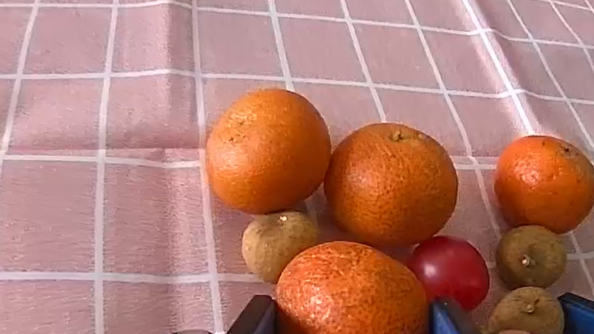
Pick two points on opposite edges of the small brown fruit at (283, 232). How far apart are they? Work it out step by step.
Physical size ≈ 2.5 cm
Edge pixels: (248, 266), (304, 214)
Apparent size = √((304 − 248)² + (266 − 214)²) = 76 px
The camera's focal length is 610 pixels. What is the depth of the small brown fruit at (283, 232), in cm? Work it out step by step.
Distance from the camera = focal length × physical size / apparent size = 610 × 2.5 / 76 = 20.1 cm
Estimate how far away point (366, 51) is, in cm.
28.8
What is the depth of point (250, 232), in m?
0.191
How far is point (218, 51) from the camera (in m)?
0.257
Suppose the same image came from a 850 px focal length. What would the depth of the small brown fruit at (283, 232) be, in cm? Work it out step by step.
Distance from the camera = focal length × physical size / apparent size = 850 × 2.5 / 76 = 28.0 cm
